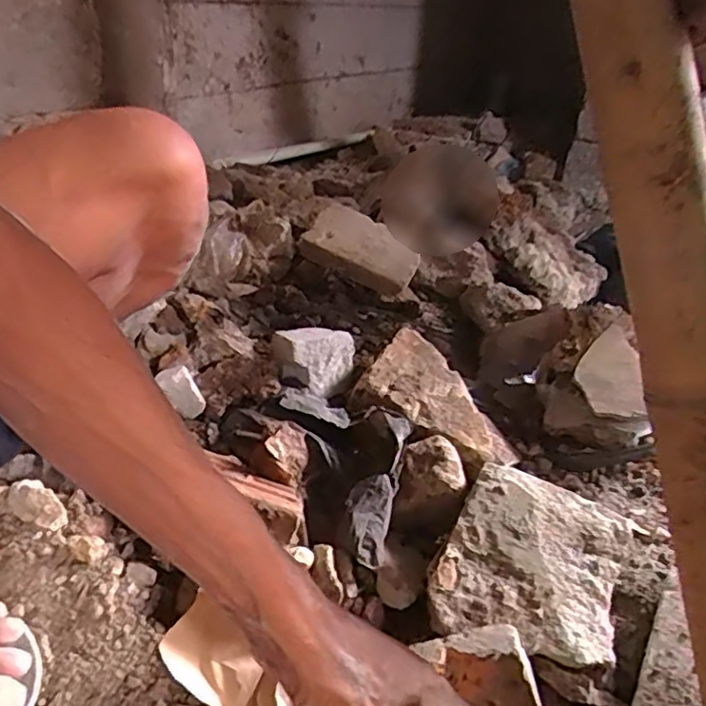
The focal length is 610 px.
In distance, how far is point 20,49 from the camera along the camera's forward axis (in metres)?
1.153

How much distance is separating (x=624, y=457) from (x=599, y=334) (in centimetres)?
17.6

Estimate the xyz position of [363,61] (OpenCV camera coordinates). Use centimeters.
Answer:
(4.2, -112.5, 237.1)

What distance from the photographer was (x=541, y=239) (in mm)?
1112

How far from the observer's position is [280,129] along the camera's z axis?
185.2 centimetres

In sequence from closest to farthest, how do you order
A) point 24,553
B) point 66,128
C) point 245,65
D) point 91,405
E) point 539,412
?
1. point 91,405
2. point 66,128
3. point 24,553
4. point 539,412
5. point 245,65

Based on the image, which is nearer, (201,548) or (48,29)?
(201,548)

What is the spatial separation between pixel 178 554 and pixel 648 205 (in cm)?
32.3

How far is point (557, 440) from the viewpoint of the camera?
31.49 inches

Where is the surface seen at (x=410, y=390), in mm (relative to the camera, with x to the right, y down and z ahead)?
(65, 42, 693)

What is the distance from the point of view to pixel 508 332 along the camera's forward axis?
89.5 centimetres

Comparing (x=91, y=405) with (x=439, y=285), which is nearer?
(x=91, y=405)

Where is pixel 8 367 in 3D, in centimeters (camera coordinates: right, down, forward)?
(-15.9, 0.7, 28.3)

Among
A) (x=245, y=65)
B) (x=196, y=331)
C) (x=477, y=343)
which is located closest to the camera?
(x=196, y=331)

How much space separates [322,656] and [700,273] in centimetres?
29.3

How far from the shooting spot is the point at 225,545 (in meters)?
0.296

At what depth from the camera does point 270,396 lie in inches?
25.61

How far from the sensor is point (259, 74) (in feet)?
5.957

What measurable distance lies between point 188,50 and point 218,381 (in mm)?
1212

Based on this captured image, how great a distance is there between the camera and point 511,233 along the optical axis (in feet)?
3.656

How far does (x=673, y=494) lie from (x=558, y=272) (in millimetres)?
735

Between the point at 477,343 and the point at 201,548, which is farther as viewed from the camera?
the point at 477,343

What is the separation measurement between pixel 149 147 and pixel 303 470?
1.117 ft
